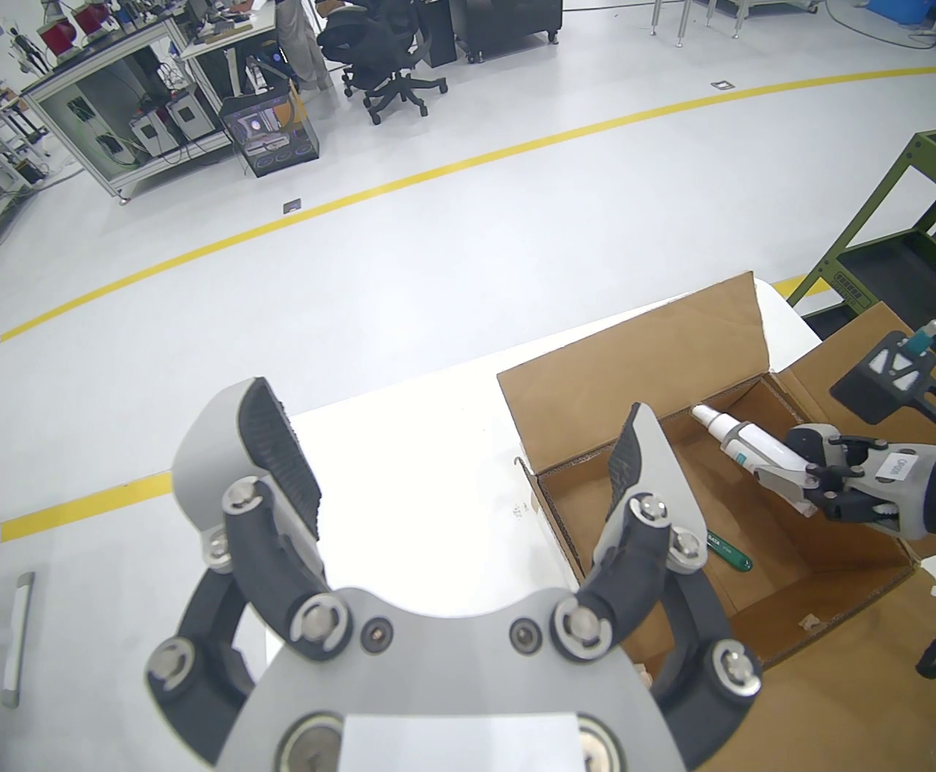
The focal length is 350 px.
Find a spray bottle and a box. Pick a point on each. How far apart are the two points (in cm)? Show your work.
Spray bottle: pixel (755, 449), depth ≈ 33.0 cm
Box: pixel (693, 349), depth ≈ 38.5 cm
Difference across the image ≈ 10.7 cm
Depth difference = 38.5 − 33.0 = 5.5 cm
Total distance = √(difference across the image² + depth difference²) = √(10.7² + 5.5²) = 12.0 cm
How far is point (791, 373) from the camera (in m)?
0.376
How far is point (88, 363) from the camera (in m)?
1.732
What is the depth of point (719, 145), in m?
1.852
